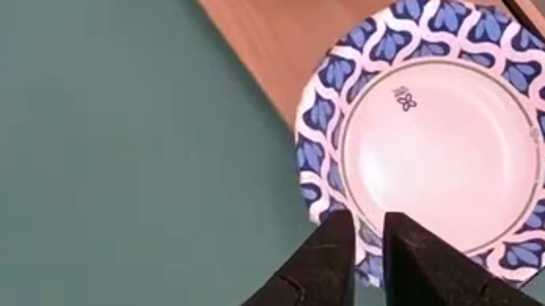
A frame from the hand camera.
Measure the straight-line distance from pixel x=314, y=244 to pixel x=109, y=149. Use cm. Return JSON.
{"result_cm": 35.2}
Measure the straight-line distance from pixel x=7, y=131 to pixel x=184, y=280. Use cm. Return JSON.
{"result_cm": 17.8}
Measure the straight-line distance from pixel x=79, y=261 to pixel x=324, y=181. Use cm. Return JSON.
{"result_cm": 21.4}
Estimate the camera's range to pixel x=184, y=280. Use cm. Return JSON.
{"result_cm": 40.0}
